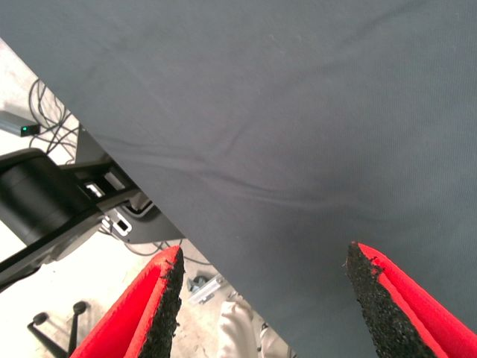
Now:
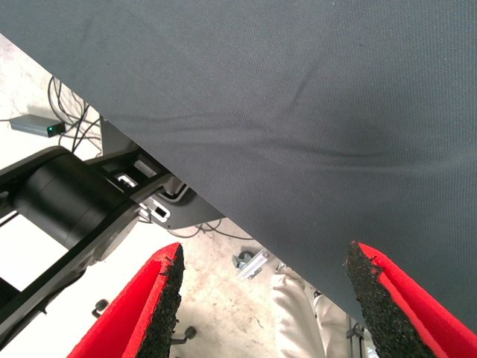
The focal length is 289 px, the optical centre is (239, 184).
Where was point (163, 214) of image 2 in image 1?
[125, 228]
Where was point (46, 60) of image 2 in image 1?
[54, 87]
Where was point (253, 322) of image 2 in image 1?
[199, 351]
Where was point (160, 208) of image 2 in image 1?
[123, 221]
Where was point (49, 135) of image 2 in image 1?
[22, 134]
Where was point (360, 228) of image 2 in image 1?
[269, 244]
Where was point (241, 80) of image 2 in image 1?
[195, 127]
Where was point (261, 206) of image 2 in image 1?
[200, 219]
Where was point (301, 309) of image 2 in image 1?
[245, 337]
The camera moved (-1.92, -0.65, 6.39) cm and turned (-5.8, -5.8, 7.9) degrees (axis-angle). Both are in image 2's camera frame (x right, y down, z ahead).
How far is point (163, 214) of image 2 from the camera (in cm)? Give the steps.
Same point in image 1: (125, 228)
Lens distortion: small
With the camera's turn undone = (125, 228) rotated by (5.8, 5.8, -7.9) degrees = (163, 210)
Shift in y = 210 − 214 = -4 px, too small to triangulate
Estimated depth ≈ 98.2 cm
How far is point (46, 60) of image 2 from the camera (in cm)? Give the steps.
Same point in image 1: (54, 87)
Lens distortion: small
With the camera's turn undone = (54, 87) rotated by (5.8, 5.8, -7.9) degrees = (74, 84)
Shift in x = 74 − 46 = 28 px
Pixels from centre = 74 − 239 = -165 px
Depth = (focal length × move right − pixels from centre × move ahead) ÷ shift = (289 × (-1.92) − (-165) × 6.39) ÷ 28 = (-554.88 − (-1054.35)) ÷ 28 = 499.47 ÷ 28 = 17.8 cm
